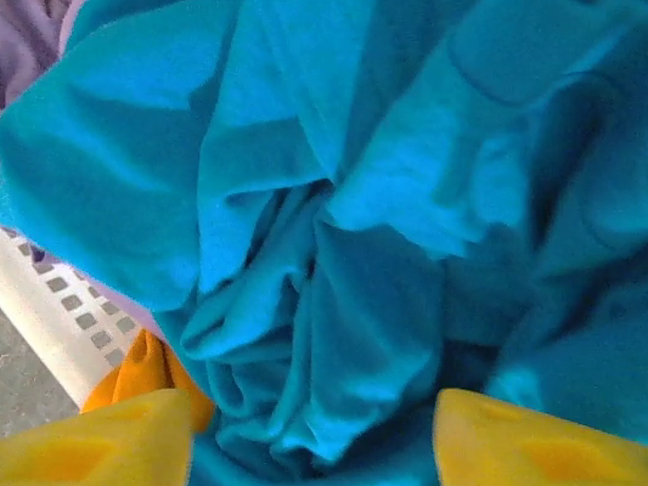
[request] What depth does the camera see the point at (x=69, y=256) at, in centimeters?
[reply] About 11.3 centimeters.
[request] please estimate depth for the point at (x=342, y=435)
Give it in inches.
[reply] About 5.1 inches.
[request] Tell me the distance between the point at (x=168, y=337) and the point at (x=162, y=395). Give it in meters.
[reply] About 0.082 meters.
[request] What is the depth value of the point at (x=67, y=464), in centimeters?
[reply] About 7.1 centimeters.
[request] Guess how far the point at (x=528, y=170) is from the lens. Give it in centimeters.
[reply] About 9.8 centimeters.
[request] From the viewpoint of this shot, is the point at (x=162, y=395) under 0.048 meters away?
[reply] No.
